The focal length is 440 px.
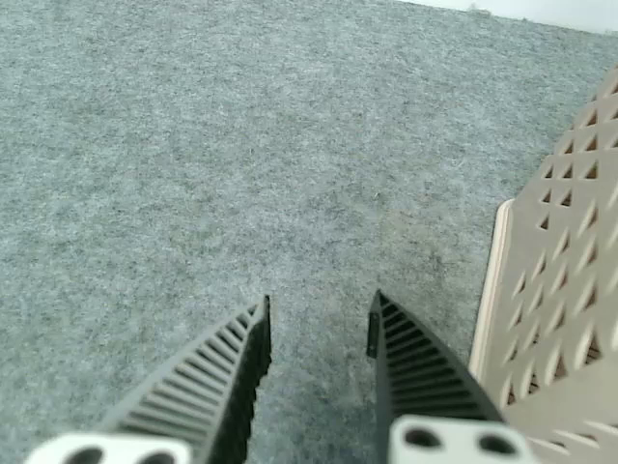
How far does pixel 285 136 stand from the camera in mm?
228

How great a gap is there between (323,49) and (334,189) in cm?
10.3

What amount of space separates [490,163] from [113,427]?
0.729 feet

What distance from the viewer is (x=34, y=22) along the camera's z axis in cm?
24.3

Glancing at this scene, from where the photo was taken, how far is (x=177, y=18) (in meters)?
0.263

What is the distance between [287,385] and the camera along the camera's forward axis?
0.170 meters

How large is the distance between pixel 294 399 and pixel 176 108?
153mm

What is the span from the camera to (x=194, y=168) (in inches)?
8.27

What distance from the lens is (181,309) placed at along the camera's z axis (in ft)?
0.581

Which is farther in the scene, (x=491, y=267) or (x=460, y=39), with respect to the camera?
(x=460, y=39)

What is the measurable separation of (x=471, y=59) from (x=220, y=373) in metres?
0.264

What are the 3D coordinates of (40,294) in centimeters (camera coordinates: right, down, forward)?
(-10.1, 2.6, 17.2)

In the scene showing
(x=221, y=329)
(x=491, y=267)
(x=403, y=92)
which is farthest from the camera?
(x=403, y=92)

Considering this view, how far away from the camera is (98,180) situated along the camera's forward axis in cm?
19.9

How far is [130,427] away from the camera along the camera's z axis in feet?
0.263

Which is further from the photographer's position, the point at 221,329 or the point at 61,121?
the point at 61,121

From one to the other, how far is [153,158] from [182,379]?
0.461 ft

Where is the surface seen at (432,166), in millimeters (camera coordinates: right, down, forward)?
(70, -32, 232)

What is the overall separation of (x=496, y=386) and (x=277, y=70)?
0.636 feet

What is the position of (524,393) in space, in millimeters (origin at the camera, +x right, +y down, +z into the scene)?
(66, 48, 128)

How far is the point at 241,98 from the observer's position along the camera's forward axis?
23.7 centimetres

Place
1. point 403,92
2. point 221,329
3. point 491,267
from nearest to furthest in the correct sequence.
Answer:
point 221,329 < point 491,267 < point 403,92

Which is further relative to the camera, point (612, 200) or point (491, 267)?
point (491, 267)
